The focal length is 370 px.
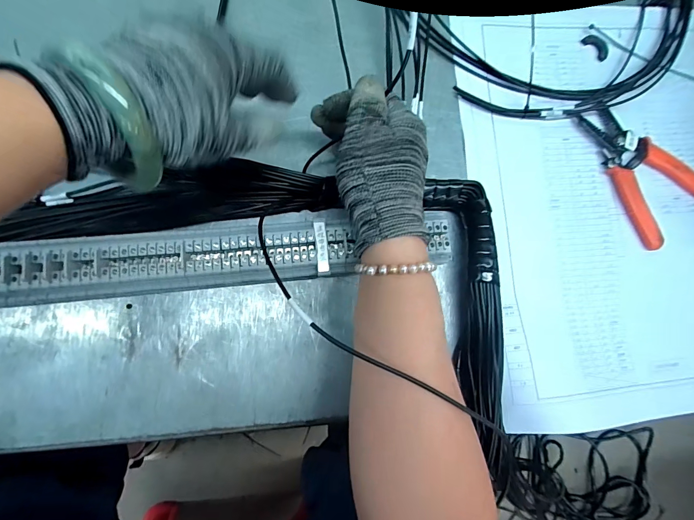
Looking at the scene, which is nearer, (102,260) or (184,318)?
(102,260)

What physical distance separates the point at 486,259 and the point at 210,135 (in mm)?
234

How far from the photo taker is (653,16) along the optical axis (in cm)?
39.8

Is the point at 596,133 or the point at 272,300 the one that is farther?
the point at 596,133

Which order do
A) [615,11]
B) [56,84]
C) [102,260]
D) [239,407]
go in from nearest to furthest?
1. [56,84]
2. [102,260]
3. [239,407]
4. [615,11]

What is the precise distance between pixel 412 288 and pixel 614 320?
0.256m

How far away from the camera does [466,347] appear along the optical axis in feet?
1.036

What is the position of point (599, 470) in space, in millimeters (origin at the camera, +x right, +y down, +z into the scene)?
(538, 449, 783)

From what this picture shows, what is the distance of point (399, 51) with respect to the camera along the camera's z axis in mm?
341

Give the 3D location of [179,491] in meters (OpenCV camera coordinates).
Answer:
(-0.309, 0.428, 0.676)

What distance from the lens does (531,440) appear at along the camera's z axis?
2.574ft

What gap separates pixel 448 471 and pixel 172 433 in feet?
0.703

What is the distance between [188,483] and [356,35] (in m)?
0.774

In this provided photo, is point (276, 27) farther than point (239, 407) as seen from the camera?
Yes

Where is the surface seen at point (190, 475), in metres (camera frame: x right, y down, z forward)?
(-0.292, 0.404, 0.685)

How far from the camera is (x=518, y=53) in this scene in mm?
359

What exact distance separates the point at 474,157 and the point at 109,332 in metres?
0.359

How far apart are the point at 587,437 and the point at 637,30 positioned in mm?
777

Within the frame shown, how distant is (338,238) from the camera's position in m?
0.281

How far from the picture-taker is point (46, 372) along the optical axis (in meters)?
0.289

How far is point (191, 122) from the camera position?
0.182 metres

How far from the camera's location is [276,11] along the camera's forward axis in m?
0.349

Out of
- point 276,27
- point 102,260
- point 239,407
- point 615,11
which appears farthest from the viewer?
point 615,11
